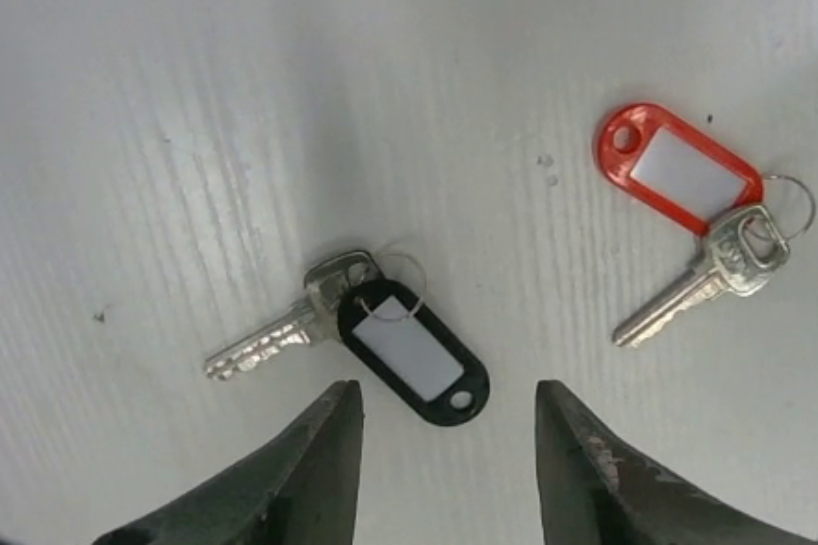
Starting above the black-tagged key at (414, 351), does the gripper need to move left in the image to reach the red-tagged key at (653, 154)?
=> no
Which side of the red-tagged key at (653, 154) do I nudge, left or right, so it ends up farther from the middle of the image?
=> left
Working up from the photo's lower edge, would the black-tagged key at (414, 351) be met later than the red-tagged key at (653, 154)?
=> no
